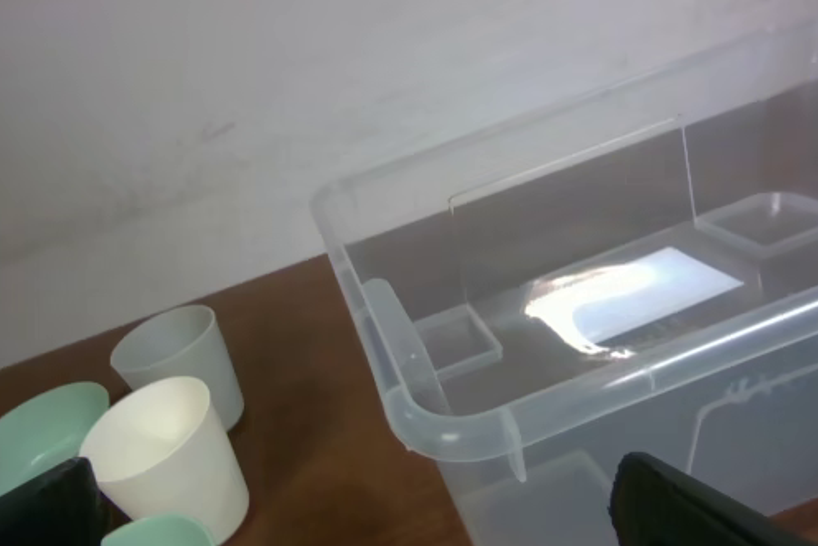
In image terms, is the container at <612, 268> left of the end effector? no
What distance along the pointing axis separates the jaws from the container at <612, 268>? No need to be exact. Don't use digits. thirty-two centimetres
